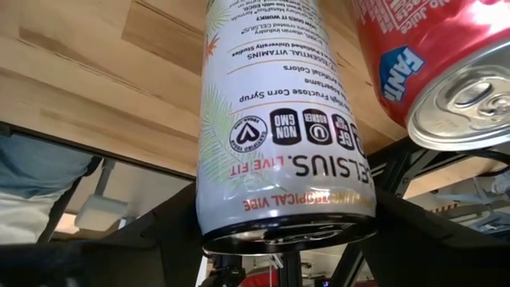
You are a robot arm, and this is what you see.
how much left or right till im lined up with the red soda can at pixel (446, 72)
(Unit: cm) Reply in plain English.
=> Around 4.4 centimeters to the right.
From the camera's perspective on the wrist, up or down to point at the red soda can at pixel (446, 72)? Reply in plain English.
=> Looks like up.
